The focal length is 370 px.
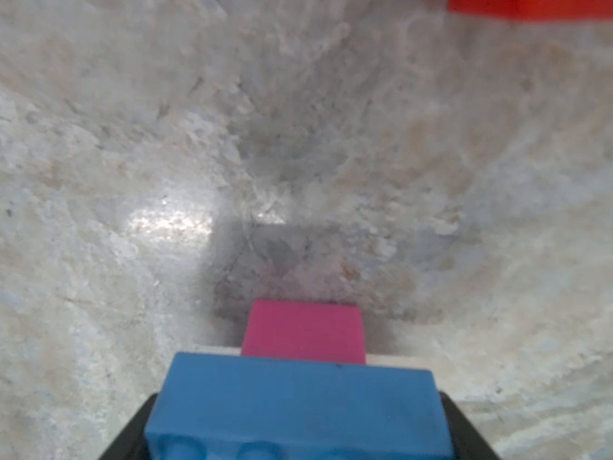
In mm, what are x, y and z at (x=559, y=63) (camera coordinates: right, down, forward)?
(54, -33, 77)

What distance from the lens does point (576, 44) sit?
0.075 m

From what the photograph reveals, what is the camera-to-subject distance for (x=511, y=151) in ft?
0.285

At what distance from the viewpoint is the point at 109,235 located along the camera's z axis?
0.103m

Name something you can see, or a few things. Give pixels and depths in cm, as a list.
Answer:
- pink brick [304,331]: 10.3 cm
- blue brick [292,391]: 7.9 cm

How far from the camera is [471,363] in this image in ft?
0.398

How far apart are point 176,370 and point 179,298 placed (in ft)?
0.109

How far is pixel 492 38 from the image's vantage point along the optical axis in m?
0.075

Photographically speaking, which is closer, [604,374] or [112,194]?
[112,194]

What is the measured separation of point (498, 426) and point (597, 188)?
0.086 m

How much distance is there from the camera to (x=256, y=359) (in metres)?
0.085

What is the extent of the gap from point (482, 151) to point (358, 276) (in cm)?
4.5

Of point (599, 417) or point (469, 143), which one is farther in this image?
point (599, 417)

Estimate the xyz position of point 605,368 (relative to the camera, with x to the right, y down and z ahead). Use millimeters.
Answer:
(94, 40, 120)

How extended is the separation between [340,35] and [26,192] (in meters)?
0.088

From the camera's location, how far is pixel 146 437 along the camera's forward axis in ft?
0.241

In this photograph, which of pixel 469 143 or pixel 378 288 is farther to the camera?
pixel 378 288

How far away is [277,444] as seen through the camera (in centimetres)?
7.2
